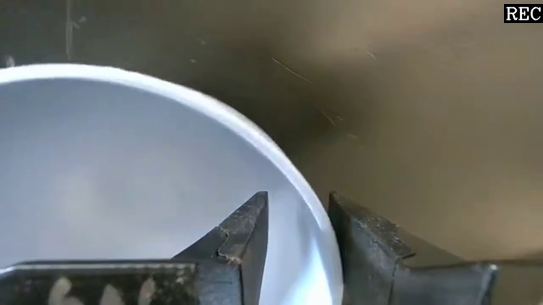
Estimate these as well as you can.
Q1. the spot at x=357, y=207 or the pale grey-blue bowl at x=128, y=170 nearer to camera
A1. The spot at x=357, y=207

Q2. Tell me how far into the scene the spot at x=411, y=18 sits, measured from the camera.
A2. Approximately 13.2 centimeters

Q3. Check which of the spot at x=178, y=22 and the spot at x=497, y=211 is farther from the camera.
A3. The spot at x=497, y=211

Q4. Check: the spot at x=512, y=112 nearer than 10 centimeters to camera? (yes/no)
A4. No

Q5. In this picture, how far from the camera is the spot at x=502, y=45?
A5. Approximately 13.8 centimeters

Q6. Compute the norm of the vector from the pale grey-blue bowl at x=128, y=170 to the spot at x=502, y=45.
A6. Approximately 19.5 centimeters

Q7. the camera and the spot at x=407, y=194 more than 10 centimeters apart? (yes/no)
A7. Yes

